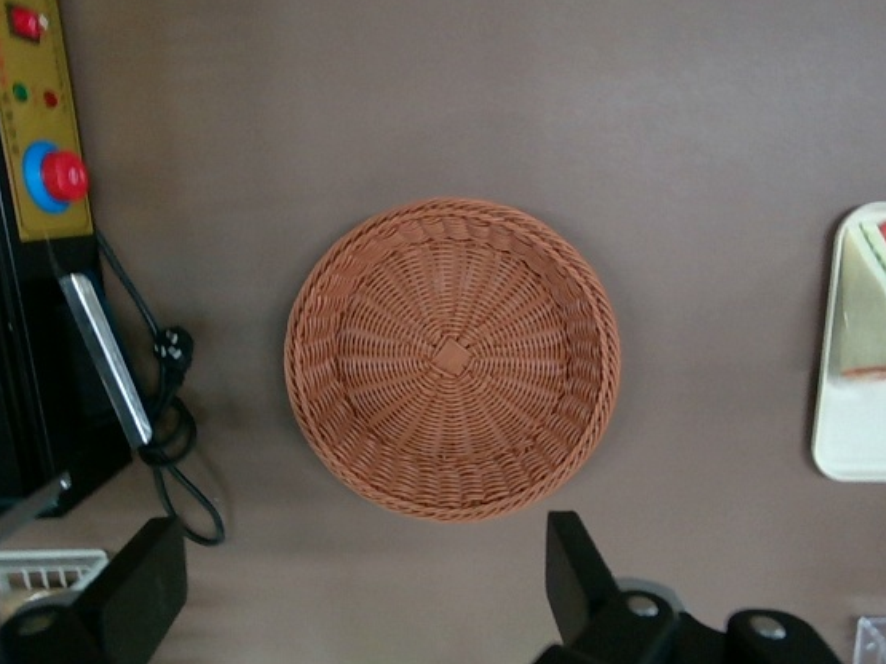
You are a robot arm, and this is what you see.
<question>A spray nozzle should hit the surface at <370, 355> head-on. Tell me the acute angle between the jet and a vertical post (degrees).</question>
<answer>2 degrees</answer>
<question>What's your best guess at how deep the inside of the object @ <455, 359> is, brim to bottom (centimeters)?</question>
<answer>4.6 centimetres</answer>
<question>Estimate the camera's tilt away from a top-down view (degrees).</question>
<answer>13 degrees</answer>
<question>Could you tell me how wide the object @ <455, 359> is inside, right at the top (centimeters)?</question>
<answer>27.5 centimetres</answer>
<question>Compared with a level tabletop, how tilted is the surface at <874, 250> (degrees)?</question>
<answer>4 degrees</answer>
